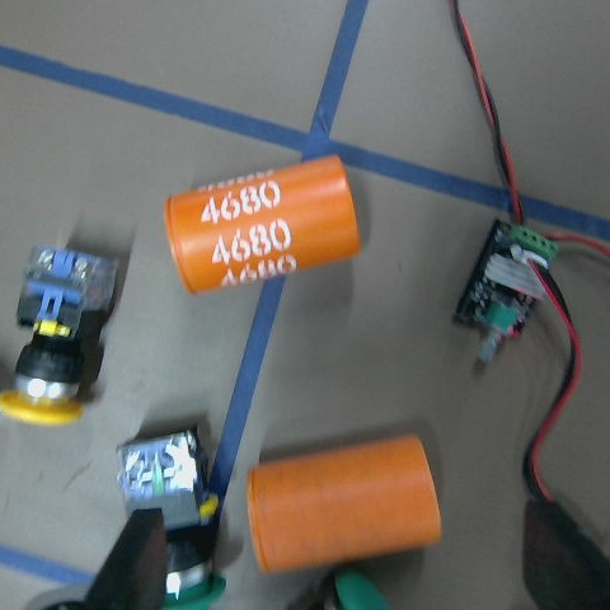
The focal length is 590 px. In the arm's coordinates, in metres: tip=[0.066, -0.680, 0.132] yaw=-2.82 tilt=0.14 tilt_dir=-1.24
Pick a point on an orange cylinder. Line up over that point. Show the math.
Orange cylinder: pixel (245, 229)
Where the gripper would land: (321, 430)
Offset right in the image ≈ -0.031 m
Offset up in the image ≈ 0.094 m
Image right, in the arm's axes = (cos(yaw), sin(yaw)) = (cos(-2.82), sin(-2.82)) = (-0.949, -0.316)
Image up, in the arm's axes = (-sin(yaw), cos(yaw)) = (0.316, -0.949)
Move = offset right · image right + offset up · image up = -0.031 · (-0.949, -0.316) + 0.094 · (0.316, -0.949) = (0.059, -0.079) m
New position = tip + move = (0.066, -0.680) + (0.059, -0.079) = (0.125, -0.759) m
Length of the move = √(0.059² + (-0.079)²) = 0.099 m
Lined up before moving (within 0.02 m)? 0.099 ≥ 0.02, so no
